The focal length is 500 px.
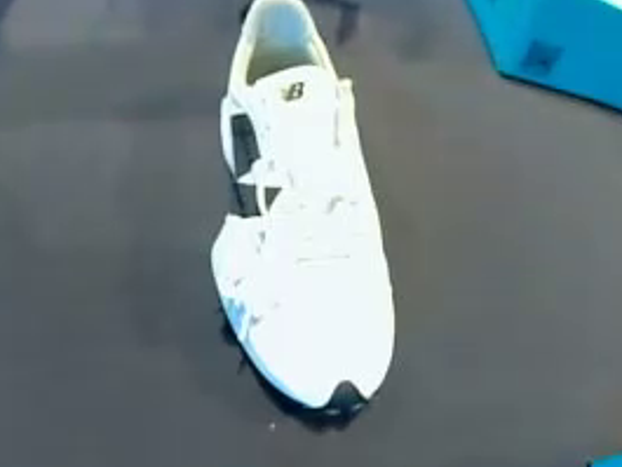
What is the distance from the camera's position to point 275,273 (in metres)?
0.28

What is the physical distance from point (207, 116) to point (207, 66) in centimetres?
7.1

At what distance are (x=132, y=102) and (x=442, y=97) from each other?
298mm

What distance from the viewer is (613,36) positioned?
0.44m

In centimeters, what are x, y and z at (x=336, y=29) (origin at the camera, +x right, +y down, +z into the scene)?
(3.3, -22.8, 51.7)

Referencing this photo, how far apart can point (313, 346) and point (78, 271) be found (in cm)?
18.8

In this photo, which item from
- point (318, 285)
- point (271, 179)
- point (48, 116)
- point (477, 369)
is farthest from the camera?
point (48, 116)

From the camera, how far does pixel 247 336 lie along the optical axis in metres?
0.28

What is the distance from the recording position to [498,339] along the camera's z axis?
1.144 ft

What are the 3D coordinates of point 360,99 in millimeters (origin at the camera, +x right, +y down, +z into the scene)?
(48, -128, 458)

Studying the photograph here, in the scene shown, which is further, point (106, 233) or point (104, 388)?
point (106, 233)

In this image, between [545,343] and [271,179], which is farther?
[545,343]

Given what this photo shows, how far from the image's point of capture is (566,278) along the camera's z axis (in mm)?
387

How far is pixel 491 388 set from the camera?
1.074ft

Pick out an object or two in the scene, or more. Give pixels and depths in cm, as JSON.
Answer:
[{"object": "shoe", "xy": [306, 207], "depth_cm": 29.2}]

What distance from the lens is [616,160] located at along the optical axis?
19.04 inches

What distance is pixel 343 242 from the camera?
28.7 cm
